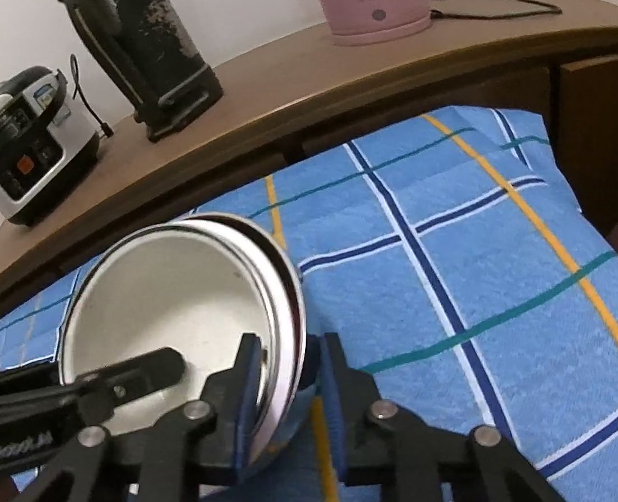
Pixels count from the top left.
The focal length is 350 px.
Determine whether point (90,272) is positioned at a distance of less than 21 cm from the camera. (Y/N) Y
